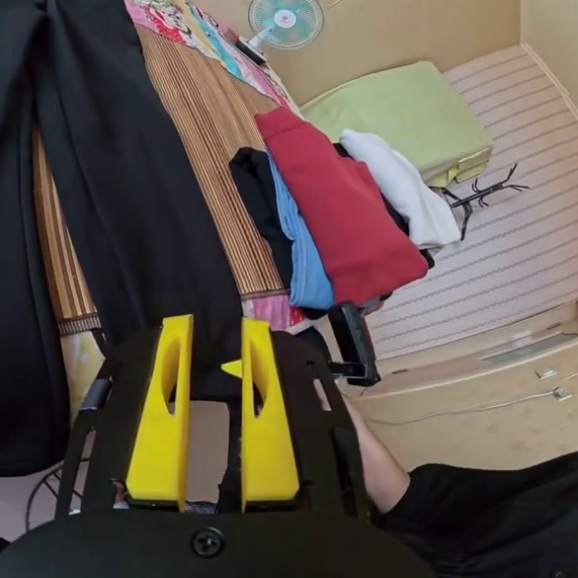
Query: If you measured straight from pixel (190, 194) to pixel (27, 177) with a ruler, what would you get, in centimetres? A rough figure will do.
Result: My estimate is 24 cm.
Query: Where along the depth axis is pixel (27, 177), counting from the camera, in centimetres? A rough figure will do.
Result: Approximately 18 cm.
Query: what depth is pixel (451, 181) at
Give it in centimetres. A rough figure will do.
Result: I'd say 239 cm.
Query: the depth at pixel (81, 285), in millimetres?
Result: Somewhere near 215 mm.
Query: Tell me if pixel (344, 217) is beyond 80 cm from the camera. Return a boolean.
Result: False
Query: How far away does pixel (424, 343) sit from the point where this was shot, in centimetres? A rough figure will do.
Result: It's roughly 312 cm from the lens.
